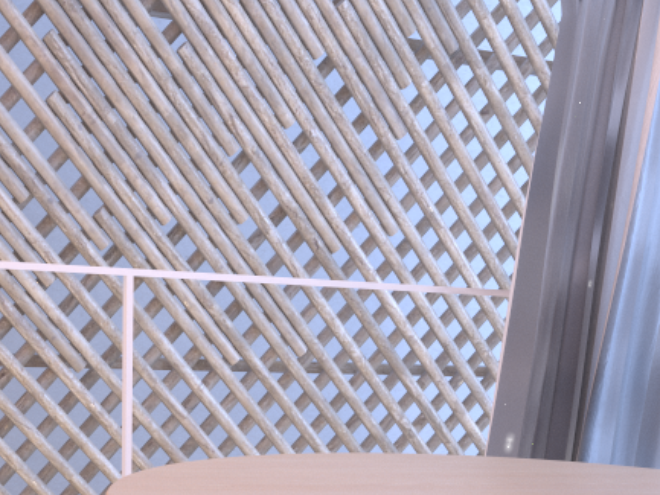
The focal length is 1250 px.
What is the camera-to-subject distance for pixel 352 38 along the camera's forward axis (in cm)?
361

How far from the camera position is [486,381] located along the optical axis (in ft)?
12.8

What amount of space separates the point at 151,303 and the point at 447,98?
193cm

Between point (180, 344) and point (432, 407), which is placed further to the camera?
point (180, 344)

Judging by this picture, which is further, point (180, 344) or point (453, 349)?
point (180, 344)

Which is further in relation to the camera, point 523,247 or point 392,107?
point 392,107

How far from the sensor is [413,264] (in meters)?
4.98

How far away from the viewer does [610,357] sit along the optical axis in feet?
5.47

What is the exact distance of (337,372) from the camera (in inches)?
141

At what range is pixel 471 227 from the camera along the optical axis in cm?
380

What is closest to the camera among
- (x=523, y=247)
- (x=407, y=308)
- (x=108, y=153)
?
(x=523, y=247)

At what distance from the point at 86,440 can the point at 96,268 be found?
1.75 metres

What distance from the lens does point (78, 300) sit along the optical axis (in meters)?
3.24

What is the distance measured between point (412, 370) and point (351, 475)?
9.42ft

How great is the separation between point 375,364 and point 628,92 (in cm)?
205

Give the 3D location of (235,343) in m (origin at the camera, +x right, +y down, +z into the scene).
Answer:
(-0.24, 0.22, 3.44)

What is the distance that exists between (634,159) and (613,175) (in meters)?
0.09

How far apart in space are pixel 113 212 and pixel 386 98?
79cm

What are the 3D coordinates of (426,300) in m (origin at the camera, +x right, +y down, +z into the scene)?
(0.26, 0.14, 3.73)

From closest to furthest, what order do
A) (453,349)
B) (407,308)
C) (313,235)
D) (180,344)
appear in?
(313,235) → (453,349) → (180,344) → (407,308)

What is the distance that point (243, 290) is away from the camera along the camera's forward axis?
3.45 metres

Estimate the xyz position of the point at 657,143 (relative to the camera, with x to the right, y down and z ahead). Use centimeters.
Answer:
(38, -10, 169)

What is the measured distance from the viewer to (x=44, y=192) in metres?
3.19
